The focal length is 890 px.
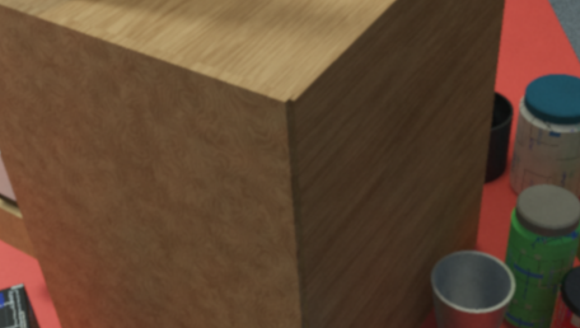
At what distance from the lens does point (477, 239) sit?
3.294ft

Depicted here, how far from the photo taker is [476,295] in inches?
35.42

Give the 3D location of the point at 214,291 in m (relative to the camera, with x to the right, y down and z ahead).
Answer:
(-0.059, 0.100, 0.693)

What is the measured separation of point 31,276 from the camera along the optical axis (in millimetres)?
996

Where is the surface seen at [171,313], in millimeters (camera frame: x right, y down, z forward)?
(-102, 128, 757)

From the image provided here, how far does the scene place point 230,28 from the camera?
1.902 ft

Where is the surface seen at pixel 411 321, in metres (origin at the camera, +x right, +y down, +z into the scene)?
(0.119, 0.154, 0.881)

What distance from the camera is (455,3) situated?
27.30 inches

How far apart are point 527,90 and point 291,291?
468 mm

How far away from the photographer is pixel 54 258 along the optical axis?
0.827 meters

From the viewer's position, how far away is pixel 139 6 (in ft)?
1.994

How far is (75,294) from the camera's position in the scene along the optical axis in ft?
2.780

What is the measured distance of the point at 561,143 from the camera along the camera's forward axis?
3.181 ft
